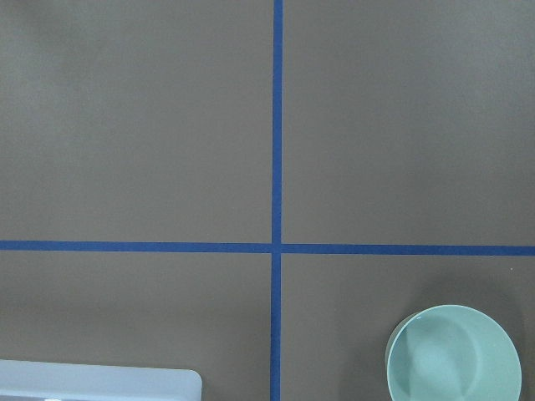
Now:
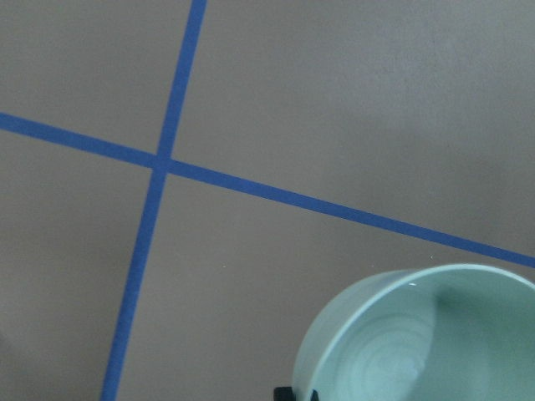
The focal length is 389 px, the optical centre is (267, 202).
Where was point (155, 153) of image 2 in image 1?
[270, 242]
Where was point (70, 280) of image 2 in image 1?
[237, 336]
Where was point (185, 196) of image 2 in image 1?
[297, 266]
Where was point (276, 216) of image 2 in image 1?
[365, 265]
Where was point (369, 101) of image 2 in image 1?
[417, 159]
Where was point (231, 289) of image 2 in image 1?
[345, 325]
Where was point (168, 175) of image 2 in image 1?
[282, 254]
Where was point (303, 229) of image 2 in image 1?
[389, 270]
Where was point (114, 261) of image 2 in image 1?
[261, 319]
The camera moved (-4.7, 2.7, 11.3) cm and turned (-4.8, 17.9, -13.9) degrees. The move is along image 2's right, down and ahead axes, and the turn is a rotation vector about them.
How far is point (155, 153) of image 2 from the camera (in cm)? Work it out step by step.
Match in image 1: (270, 242)
Lens distortion: small
With the camera's turn undone = (270, 242) rotated by (4.8, -17.9, 13.9) degrees = (140, 195)
Shift in y = 195 - 153 = 42 px
Pixels from centre = 195 - 202 = -7 px
Depth = (focal length * move down - pixels from centre * move ahead) / shift = (389 * 2.7 - (-7) * 11.3) / 42 = (1050.3 - (-79.1)) / 42 = 1129.4 / 42 = 26.9 cm
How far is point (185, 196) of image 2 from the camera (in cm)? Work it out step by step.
Match in image 1: (297, 266)
Lens distortion: small
With the camera's turn undone = (297, 266) rotated by (4.8, -17.9, 13.9) degrees = (162, 225)
Shift in y = 225 - 196 = 29 px
Pixels from centre = 225 - 202 = 23 px
Depth = (focal length * move down - pixels from centre * move ahead) / shift = (389 * 2.7 - 23 * 11.3) / 29 = (1050.3 - 259.9) / 29 = 790.4 / 29 = 27.3 cm
